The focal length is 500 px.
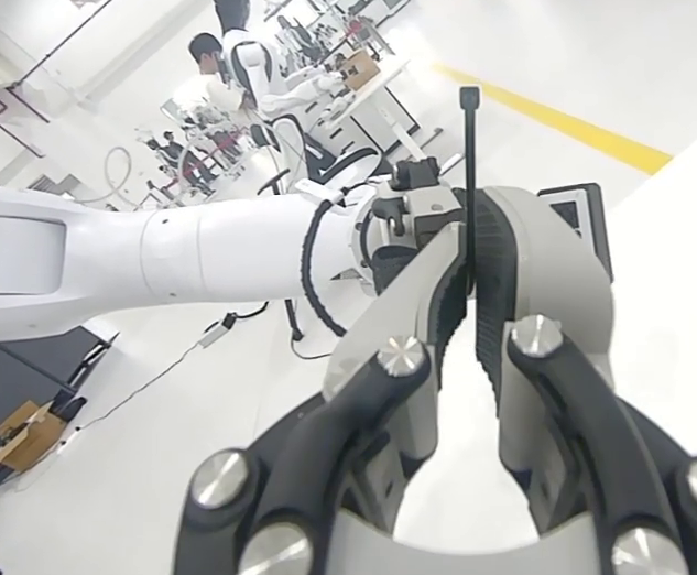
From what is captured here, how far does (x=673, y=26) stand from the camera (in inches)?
77.02

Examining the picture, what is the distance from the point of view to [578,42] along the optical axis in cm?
266.7

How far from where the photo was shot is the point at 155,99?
612.8 cm

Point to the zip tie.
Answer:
(468, 160)

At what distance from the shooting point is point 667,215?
0.42 meters

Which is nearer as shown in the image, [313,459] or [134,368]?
[313,459]

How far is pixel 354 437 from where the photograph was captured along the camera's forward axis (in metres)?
0.08

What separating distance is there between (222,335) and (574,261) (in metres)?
3.68

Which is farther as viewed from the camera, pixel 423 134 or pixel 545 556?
pixel 423 134

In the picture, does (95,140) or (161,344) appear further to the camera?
(95,140)

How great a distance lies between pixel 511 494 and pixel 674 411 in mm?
139

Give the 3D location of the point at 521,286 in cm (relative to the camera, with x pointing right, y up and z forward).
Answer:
(3.5, 0.0, 9.4)

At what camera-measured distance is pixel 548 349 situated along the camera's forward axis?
0.08 metres

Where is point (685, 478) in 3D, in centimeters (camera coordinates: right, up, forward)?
(4.8, -2.8, 6.5)

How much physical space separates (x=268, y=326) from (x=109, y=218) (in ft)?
9.00

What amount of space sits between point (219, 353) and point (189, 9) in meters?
4.33

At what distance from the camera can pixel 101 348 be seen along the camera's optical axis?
18.360ft

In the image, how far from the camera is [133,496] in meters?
2.96
